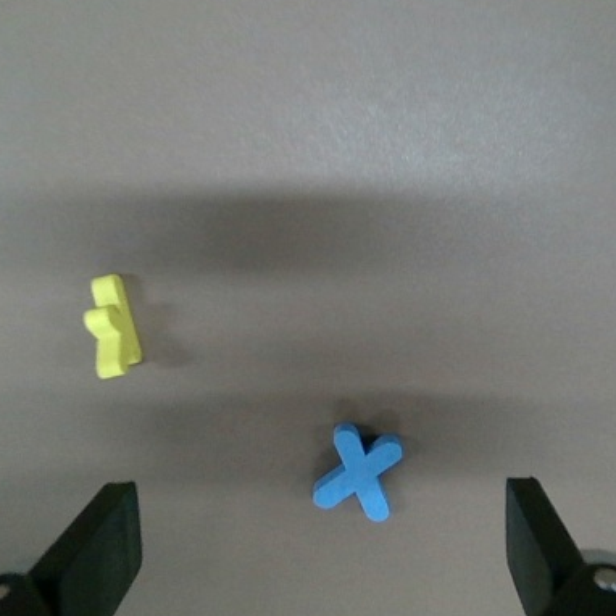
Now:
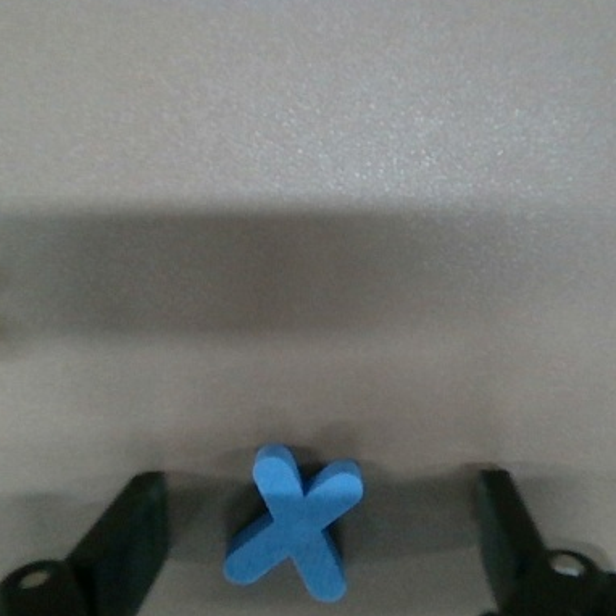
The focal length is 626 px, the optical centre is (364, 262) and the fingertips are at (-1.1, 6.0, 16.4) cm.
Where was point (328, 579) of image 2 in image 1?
[379, 507]
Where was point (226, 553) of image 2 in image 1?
[315, 489]
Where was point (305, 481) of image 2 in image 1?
[366, 445]
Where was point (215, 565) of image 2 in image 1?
[307, 495]
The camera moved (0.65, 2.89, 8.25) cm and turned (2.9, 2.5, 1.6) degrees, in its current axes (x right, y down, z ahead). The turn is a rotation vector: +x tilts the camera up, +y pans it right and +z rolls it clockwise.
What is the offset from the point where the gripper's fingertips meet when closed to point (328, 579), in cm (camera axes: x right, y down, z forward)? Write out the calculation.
In image 1: (379, 507)
Lens distortion: small
With the camera's turn undone = (379, 507) rotated by (-2.9, -2.5, -1.6) degrees = (359, 544)
Shift in y = 544 - 579 = -35 px
Pixels from centre = 544 - 262 = 282 px
Depth = (focal length × move down - pixels from centre × move ahead) / shift = (626 × 2.89 - 282 × 8.25) / (-35) = (1809.14 - 2326.5) / (-35) = -517.36 / (-35) = 14.8 cm
Right of the camera = (x - centre x) × depth / focal length = (328 - 364) × 14.8 / 626 = -0.9 cm
Down from the camera = (y - centre y) × depth / focal length = (579 - 262) × 14.8 / 626 = 7.5 cm
From the fingertips = (right, down, depth) - fingertips = (-0.9, 7.5, 14.8) - (-1.1, 6.0, 16.4) = (0.2, 1.5, -1.6) cm
Would the fingertips close on that exact spot? maybe
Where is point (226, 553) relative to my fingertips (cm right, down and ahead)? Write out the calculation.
In image 1: (315, 489)
Lens distortion: small
With the camera's turn undone = (315, 489) rotated by (-2.9, -2.5, -1.6) degrees = (293, 528)
Shift in x = 293 - 226 = 67 px
Pixels from centre = 293 - 364 = -71 px
Depth = (focal length × move right - pixels from centre × move ahead) / shift = (626 × 0.65 - (-71) × 8.25) / 67 = (406.9 - (-585.75)) / 67 = 992.65 / 67 = 14.8 cm
Right of the camera = (x - centre x) × depth / focal length = (226 - 364) × 14.8 / 626 = -3.3 cm
Down from the camera = (y - centre y) × depth / focal length = (553 - 262) × 14.8 / 626 = 6.9 cm
From the fingertips = (right, down, depth) - fingertips = (-3.3, 6.9, 14.8) - (-1.1, 6.0, 16.4) = (-2.2, 0.9, -1.6) cm
Would the fingertips close on that exact spot? maybe
